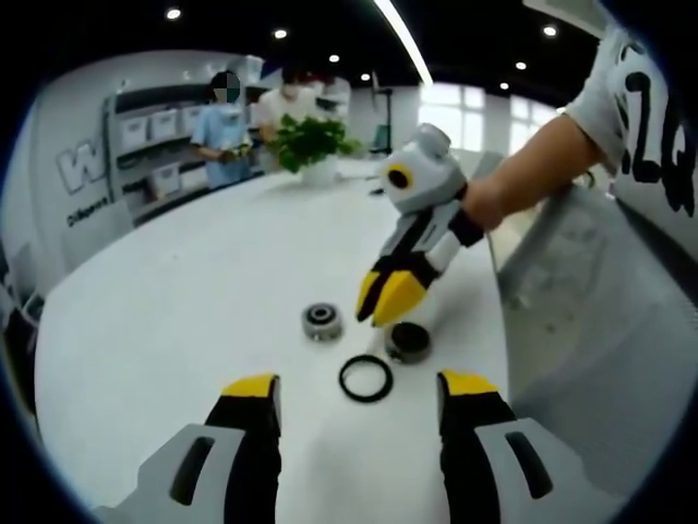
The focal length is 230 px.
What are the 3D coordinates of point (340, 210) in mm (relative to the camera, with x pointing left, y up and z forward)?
(38, 151, 583)

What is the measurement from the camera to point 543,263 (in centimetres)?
24.2

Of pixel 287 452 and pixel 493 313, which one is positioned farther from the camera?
pixel 493 313

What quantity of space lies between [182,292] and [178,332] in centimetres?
9.5

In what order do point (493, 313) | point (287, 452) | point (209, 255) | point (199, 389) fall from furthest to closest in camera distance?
point (209, 255), point (493, 313), point (199, 389), point (287, 452)

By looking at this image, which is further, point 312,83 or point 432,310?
point 312,83

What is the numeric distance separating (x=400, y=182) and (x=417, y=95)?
504.0 centimetres

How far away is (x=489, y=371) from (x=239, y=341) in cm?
25.2

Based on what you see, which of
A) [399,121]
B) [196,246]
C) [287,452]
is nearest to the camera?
[287,452]

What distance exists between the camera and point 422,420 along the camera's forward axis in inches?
5.75

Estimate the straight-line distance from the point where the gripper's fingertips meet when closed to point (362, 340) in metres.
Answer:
0.107

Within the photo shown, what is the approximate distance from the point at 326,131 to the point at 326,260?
2.038 ft

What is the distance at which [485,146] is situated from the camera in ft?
11.939

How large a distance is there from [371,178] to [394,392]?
968 mm

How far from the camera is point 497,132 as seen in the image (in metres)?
3.408

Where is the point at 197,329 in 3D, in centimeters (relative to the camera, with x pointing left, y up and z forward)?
(18.8, -7.2, 22.4)

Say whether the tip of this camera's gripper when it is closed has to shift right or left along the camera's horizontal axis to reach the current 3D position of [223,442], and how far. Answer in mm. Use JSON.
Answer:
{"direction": "left", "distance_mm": 44}

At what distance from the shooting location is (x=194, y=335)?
0.706 feet

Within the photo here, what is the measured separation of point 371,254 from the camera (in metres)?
0.373

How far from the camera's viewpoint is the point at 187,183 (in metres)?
1.769

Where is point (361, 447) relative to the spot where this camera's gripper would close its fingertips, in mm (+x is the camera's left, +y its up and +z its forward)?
(-1, -68, 15)

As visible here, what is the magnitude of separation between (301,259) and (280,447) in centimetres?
27.9

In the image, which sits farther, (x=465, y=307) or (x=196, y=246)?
(x=196, y=246)

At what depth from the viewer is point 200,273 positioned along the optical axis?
1.085 ft

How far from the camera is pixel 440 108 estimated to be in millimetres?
3638

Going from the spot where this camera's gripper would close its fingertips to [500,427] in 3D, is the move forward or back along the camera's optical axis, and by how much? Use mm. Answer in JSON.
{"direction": "back", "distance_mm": 63}

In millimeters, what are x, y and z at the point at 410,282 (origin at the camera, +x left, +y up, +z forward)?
(-43, -10, 178)
